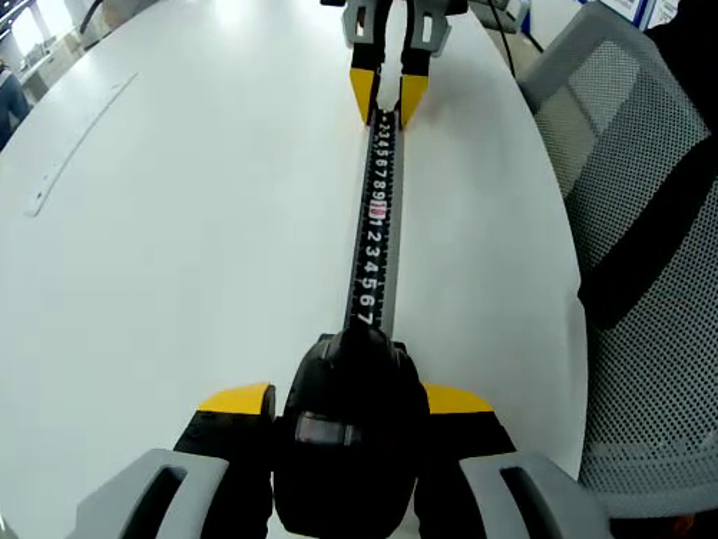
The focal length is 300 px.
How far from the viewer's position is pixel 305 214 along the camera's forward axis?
0.21m

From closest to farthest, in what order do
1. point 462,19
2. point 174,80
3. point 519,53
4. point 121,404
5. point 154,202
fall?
point 121,404, point 154,202, point 174,80, point 462,19, point 519,53

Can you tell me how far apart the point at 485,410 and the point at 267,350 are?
129mm

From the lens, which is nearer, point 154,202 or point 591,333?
point 591,333

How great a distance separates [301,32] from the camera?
13.43 inches

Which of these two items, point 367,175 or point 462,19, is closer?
point 367,175

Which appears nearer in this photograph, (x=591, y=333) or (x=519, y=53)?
(x=591, y=333)

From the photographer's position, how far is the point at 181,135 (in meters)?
0.25

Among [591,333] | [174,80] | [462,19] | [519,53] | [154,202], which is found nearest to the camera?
[591,333]

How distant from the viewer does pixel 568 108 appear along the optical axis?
0.777 feet

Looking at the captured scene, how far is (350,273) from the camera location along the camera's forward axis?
19.2 cm

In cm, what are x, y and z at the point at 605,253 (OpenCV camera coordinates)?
(20.5, -0.9, 19.0)

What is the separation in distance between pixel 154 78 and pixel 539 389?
59.4 centimetres

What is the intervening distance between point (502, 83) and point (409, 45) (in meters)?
0.17

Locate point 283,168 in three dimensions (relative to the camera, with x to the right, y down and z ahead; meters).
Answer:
(-0.061, -0.080, 0.227)

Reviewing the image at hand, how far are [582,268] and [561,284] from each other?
0.05m

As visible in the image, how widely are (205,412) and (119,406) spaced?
14.8 centimetres

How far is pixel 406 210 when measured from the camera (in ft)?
0.69

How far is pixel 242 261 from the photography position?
195 millimetres

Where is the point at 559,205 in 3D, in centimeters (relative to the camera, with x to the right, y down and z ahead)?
(17.1, -5.1, 21.3)

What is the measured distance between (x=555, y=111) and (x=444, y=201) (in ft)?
0.69

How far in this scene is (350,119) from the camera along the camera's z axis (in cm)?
24.9

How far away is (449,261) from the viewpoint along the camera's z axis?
0.20 metres
